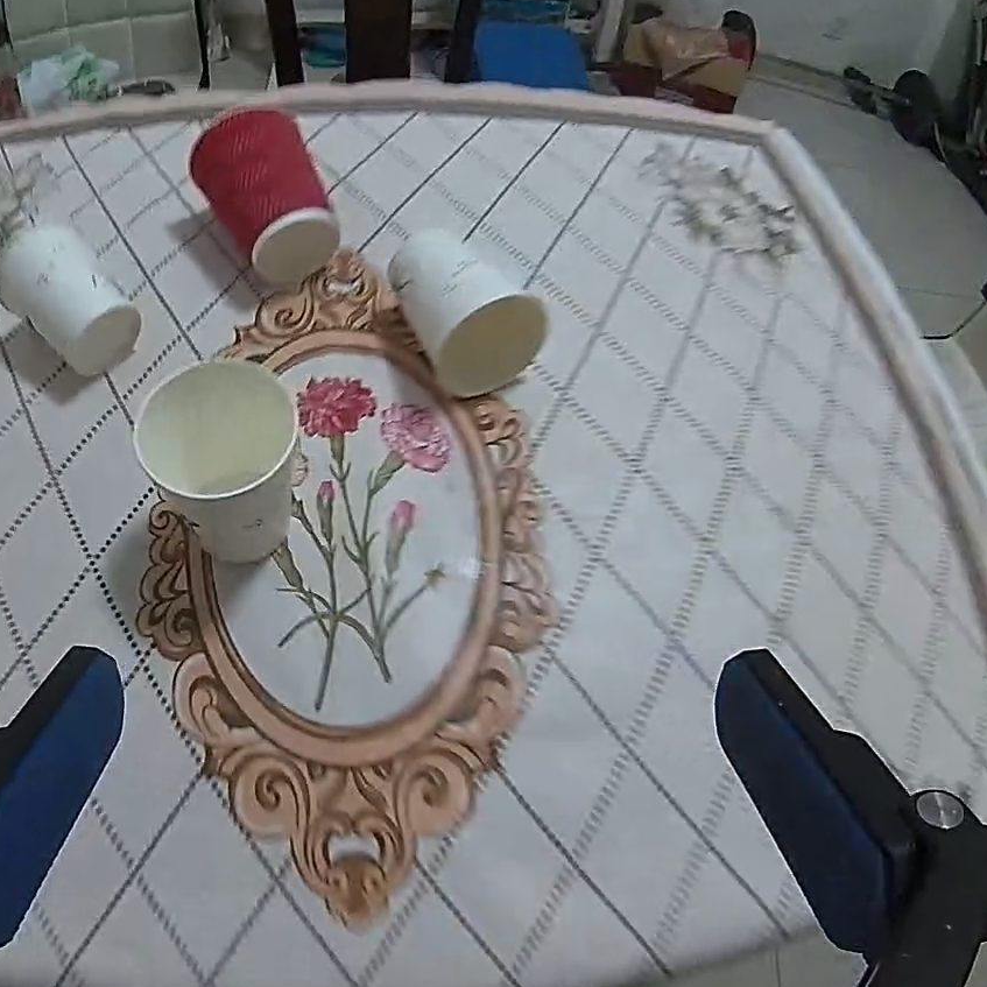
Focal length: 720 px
Estimate the camera's range to the white cup at (478, 328).
38.8 cm
Give me the depth of the printed cup at (50, 280).
38.8 cm
Please work out how wide the white cup at (478, 328) is.
6.0 cm
How far back from the lens is the red cup at (251, 164)?
43.7 cm
Sanity check: how long is the white cup at (478, 328) really?
10.4 cm
distance from the printed cup at (50, 280) to the red cup at (251, 164)?
14.9 cm
